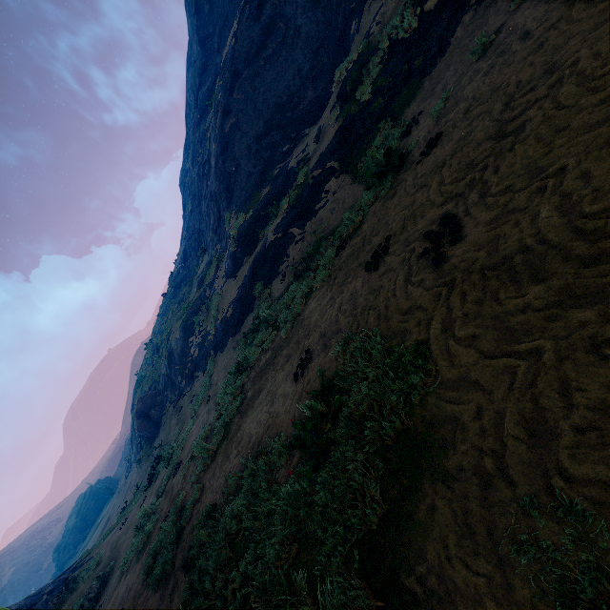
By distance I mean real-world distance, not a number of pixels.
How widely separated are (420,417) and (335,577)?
1533 mm

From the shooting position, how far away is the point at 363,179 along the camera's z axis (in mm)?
9984

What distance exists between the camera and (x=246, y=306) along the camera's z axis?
1554 centimetres

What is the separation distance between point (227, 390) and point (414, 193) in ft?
25.1

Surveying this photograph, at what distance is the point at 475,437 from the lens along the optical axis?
2.23 m

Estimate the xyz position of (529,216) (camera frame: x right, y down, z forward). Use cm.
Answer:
(219, -86, 298)

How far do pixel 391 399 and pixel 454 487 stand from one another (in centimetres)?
105

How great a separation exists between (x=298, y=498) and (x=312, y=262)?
778 centimetres

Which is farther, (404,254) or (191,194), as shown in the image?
(191,194)

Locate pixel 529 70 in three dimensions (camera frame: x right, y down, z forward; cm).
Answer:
(334, -350, 454)

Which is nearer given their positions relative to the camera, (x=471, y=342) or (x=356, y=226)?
(x=471, y=342)

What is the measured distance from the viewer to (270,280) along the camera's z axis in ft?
45.6

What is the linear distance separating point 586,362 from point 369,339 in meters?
2.67

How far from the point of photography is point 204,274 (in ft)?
79.5

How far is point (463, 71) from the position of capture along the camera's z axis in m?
7.37

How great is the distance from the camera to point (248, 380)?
978 centimetres

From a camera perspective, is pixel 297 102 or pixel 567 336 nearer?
pixel 567 336

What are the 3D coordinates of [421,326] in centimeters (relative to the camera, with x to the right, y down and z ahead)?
(134, 25, 349)

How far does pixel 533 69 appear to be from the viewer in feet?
14.7

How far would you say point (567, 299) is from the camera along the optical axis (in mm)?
2217

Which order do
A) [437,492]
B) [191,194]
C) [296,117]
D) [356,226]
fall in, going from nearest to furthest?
[437,492] → [356,226] → [296,117] → [191,194]

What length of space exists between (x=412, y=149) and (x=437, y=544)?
801 cm

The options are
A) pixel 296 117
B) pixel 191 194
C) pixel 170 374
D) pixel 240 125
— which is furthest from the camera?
pixel 191 194
